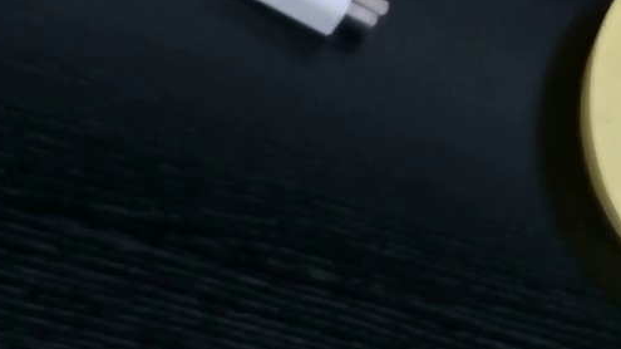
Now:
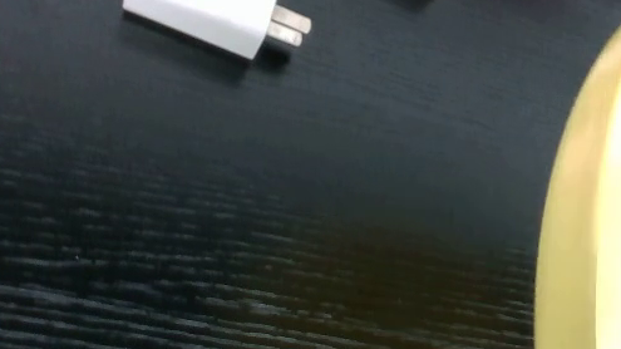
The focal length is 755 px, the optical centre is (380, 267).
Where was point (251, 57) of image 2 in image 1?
[328, 33]
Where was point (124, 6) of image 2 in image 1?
out of view
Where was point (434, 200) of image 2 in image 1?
[488, 185]
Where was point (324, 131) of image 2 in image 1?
[390, 110]
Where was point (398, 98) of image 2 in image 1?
[462, 84]
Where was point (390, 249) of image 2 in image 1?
[443, 228]
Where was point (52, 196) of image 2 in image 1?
[135, 150]
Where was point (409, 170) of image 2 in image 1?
[467, 154]
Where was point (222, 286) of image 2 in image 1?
[283, 249]
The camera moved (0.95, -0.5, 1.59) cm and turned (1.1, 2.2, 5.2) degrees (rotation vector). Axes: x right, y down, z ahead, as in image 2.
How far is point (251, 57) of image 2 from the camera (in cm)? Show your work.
In image 1: (328, 33)
Lens distortion: small
With the camera's turn undone = (328, 33) rotated by (-1.1, -2.2, -5.2) degrees = (279, 55)
Disparity in x = 279 − 251 = 28 px
Pixels from centre = 279 − 380 = -101 px
Depth = (focal length × move right − pixels from centre × move ahead) ÷ disparity = (755 × 0.95 − (-101) × 1.59) ÷ 28 = (717.25 − (-160.59)) ÷ 28 = 877.84 ÷ 28 = 31.4 cm
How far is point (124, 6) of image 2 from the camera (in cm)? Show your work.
In image 1: out of view, so can't triangulate
Depth ≈ 29.7 cm
